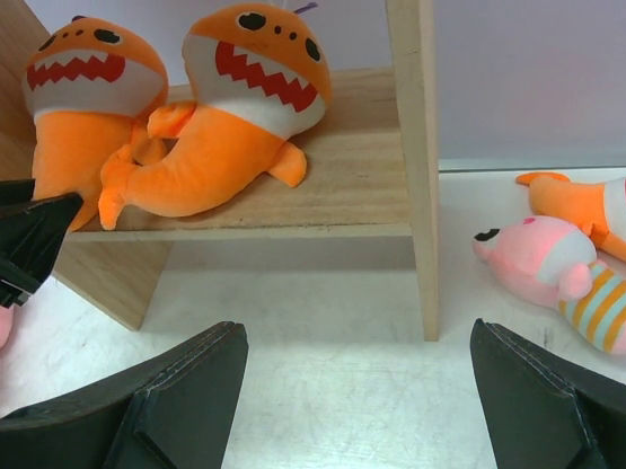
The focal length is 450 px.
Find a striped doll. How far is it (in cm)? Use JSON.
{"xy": [543, 258], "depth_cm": 43.6}
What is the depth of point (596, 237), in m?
0.479
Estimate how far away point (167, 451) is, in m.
0.091
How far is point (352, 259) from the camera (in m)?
0.579
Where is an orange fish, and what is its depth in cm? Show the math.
Position in the image: (256, 68)
Opposite edges: (174, 104), (299, 182)
Apparent size = sqrt((299 - 174)^2 + (182 - 104)^2) = 147 px
Actual size: about 11.5 cm
Depth = focal length * actual size / apparent size = 450 * 11.5 / 147 = 35.2 cm
